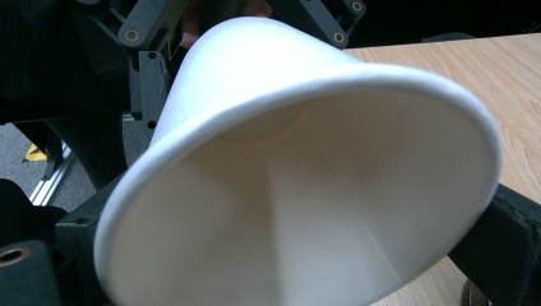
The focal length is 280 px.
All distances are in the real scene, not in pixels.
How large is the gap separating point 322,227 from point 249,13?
118mm

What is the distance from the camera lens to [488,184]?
0.06 meters

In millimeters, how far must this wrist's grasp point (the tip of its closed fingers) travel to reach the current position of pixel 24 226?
286

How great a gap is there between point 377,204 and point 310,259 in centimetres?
2.6

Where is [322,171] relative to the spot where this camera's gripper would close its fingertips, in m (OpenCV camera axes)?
(0.010, 0.000, -0.015)

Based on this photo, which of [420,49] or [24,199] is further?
[420,49]

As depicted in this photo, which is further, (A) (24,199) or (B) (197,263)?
(A) (24,199)

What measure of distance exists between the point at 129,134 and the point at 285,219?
1.34m

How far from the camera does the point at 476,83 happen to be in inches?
14.02

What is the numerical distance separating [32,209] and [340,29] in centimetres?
33.6

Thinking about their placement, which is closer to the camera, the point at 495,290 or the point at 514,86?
the point at 495,290

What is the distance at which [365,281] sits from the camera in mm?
81

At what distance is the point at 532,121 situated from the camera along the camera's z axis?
30.4cm

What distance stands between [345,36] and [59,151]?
141.5 cm

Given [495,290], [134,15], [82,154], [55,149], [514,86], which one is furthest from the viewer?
[55,149]

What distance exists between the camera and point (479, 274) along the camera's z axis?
6.5 centimetres

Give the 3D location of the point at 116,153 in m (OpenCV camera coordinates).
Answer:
(-0.238, 0.001, 0.429)

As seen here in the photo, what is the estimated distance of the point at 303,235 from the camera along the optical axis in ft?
0.29

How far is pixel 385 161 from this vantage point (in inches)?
3.00

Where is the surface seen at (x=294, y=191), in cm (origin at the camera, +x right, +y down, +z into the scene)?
(0.8, 1.4, 9.8)

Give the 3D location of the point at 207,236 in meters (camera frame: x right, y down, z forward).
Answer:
(-0.018, 0.025, 0.081)

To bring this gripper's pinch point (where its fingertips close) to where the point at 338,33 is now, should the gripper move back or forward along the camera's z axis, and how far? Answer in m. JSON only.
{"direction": "forward", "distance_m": 0.020}

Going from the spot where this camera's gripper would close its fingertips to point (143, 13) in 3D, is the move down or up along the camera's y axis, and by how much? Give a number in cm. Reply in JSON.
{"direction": "up", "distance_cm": 6.3}

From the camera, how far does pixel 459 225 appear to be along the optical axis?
0.06 m

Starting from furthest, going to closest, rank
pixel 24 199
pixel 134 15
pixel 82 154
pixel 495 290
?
pixel 82 154
pixel 24 199
pixel 134 15
pixel 495 290

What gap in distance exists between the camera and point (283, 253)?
0.287ft

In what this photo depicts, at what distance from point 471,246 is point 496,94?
370 millimetres
